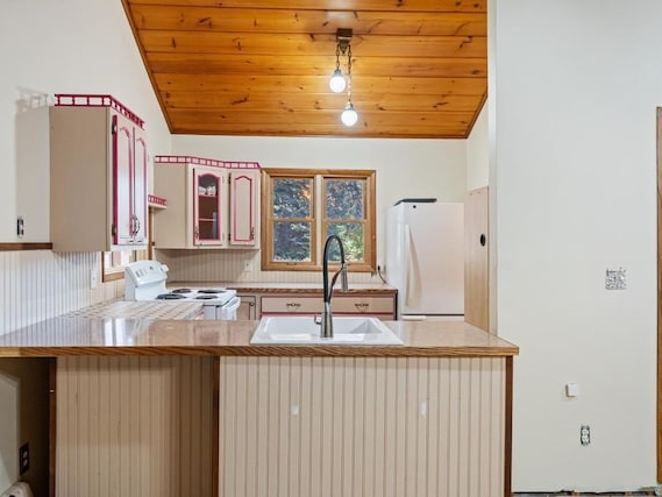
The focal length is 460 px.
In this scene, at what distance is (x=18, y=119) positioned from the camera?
6.63 ft

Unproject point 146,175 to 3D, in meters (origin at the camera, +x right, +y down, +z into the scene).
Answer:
(-1.17, -0.46, 2.84)

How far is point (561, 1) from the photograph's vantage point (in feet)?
7.82

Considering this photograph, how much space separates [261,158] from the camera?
464 cm

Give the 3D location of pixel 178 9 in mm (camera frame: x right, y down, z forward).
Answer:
(-1132, -1767, 3349)

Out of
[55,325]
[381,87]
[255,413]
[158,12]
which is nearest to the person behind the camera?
[255,413]

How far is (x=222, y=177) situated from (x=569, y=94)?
2884 millimetres

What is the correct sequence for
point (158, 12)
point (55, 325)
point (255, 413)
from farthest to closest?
point (158, 12)
point (55, 325)
point (255, 413)

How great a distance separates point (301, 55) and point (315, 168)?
1.21m

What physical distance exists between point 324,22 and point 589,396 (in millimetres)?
3035

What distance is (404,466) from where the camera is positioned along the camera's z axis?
72.3 inches

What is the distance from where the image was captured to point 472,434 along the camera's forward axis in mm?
1845

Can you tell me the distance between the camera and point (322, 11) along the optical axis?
3400mm

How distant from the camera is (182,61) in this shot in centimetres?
374

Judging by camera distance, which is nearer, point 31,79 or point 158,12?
point 31,79

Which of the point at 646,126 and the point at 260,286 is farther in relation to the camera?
the point at 260,286

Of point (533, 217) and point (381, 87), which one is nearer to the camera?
point (533, 217)

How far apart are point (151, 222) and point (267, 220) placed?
1158mm

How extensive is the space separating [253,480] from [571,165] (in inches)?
83.4

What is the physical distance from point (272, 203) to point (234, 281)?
35.2 inches

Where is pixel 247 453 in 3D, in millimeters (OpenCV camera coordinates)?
(-332, 809, 1795)

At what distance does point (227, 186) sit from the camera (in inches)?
167

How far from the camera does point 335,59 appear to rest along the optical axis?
382 centimetres
